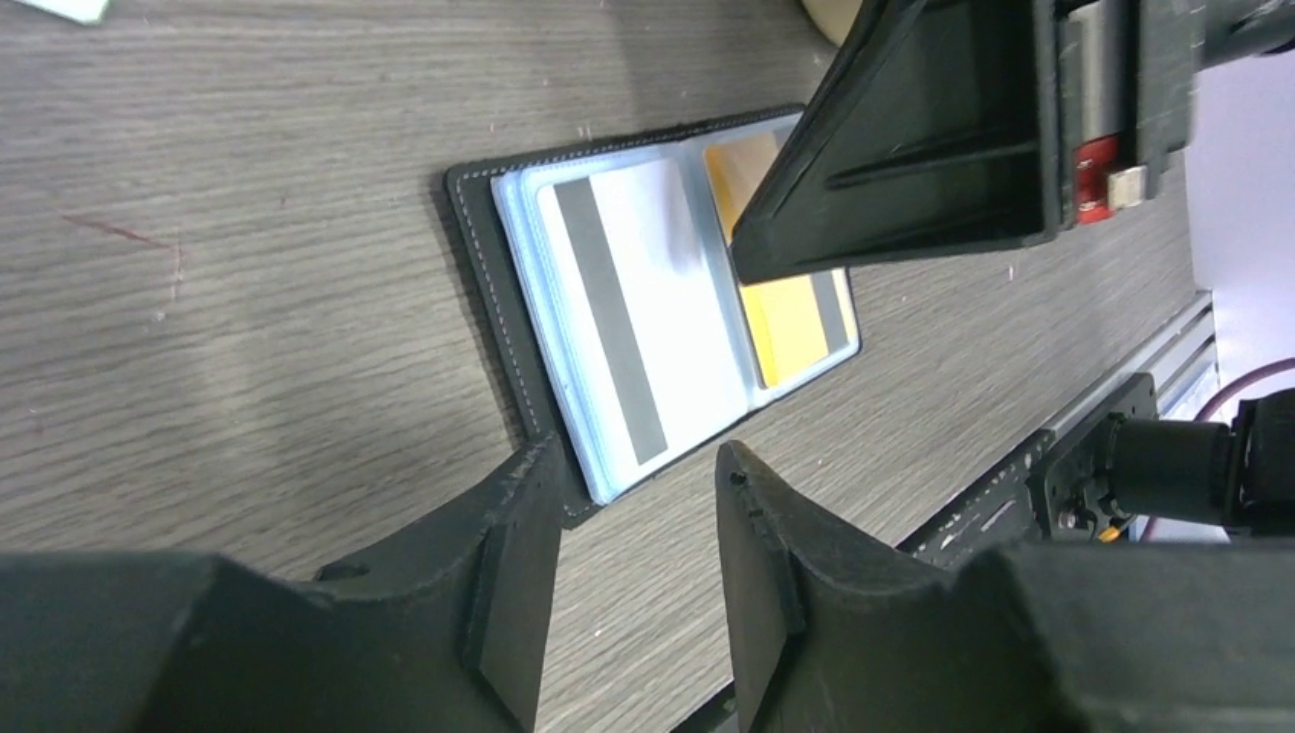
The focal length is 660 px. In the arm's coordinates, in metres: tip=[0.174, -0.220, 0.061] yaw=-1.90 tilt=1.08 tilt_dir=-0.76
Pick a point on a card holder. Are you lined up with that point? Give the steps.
Card holder: pixel (649, 350)
Where the gripper would land if lowered straight down: (529, 441)
Gap right in the picture ≈ 0.034 m
Gap up in the picture ≈ 0.027 m
Picture right, in the arm's axes = (cos(yaw), sin(yaw)) = (cos(-1.90), sin(-1.90)) = (-0.323, -0.946)
Picture up, in the arm's axes = (-sin(yaw), cos(yaw)) = (0.946, -0.323)
Move = gap right · picture right + gap up · picture up = 0.034 · (-0.323, -0.946) + 0.027 · (0.946, -0.323) = (0.015, -0.041) m
Goal = tip + move = (0.174, -0.220) + (0.015, -0.041) = (0.189, -0.261) m
Length of the move = √(0.015² + (-0.041)²) = 0.044 m
Lined up (within 0.02 m)? 0.044 ≥ 0.02, so no
